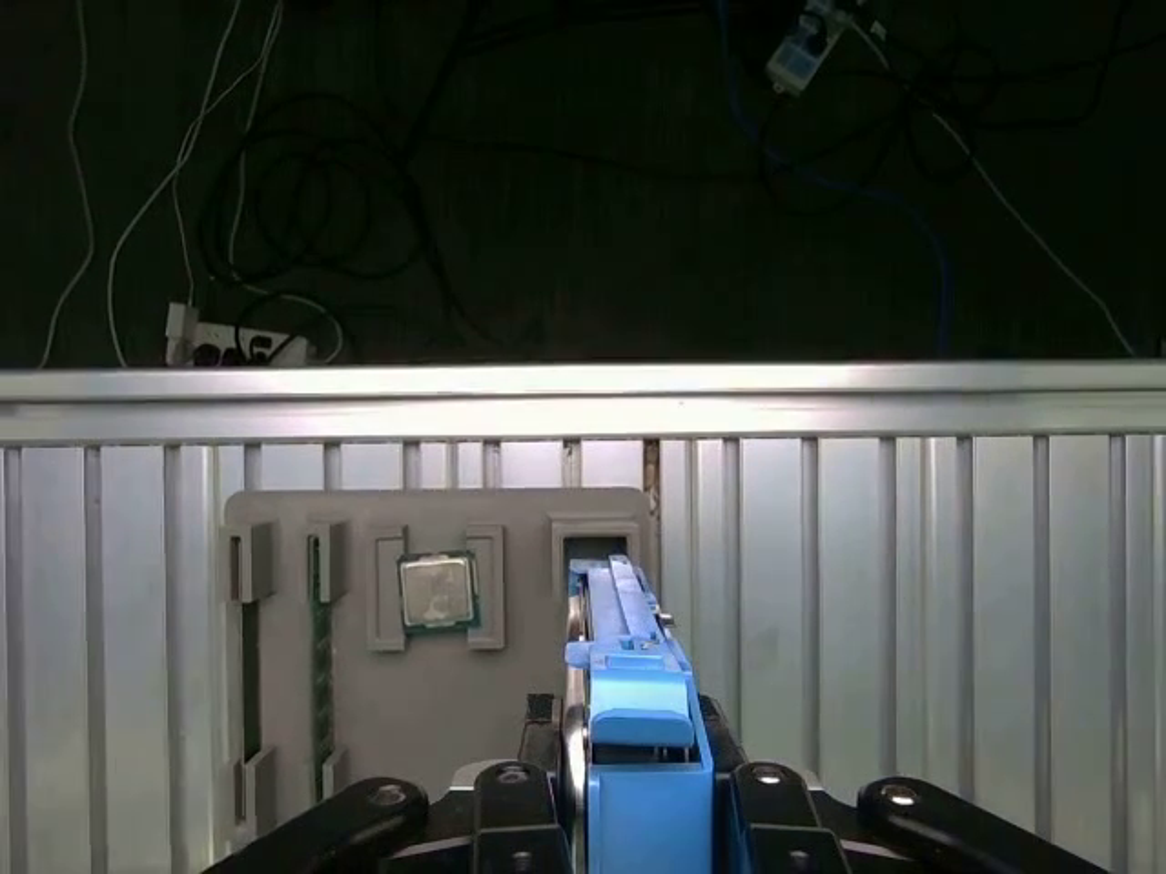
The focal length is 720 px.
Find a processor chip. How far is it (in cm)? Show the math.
Location: (439, 583)
Endpoints: (435, 553), (441, 628)
Size in pixels = √((441 - 435)² + (628 - 553)²) = 75 px
True size ≈ 3.5 cm
Depth = focal length × true size / size in pixels = 720 × 3.5 / 75 = 33.6 cm
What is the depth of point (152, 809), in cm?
35.7
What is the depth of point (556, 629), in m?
0.350
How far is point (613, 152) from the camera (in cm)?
119.5
